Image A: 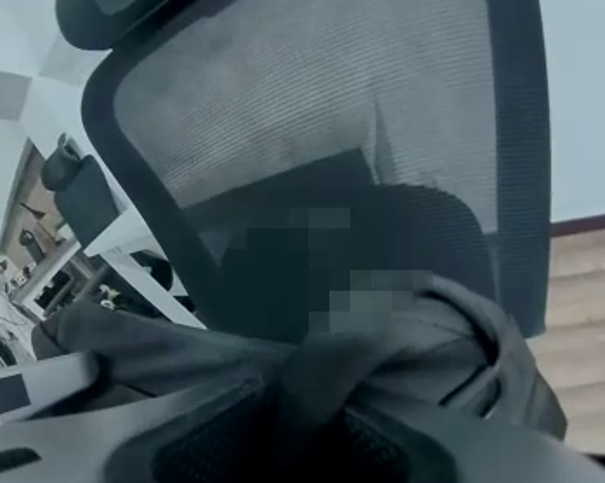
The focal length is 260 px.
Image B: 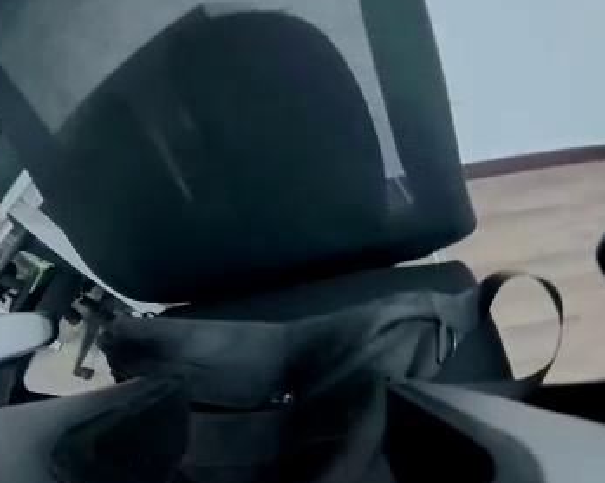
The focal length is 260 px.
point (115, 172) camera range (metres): 0.216
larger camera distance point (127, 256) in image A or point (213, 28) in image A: point (127, 256) in image A
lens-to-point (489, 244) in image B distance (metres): 0.685
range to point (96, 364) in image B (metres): 1.072
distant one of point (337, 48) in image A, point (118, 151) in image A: point (118, 151) in image A
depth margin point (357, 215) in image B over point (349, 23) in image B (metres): 0.088
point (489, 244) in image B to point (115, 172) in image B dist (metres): 0.871
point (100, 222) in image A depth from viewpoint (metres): 0.913
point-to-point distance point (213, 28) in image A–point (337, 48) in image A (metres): 0.124
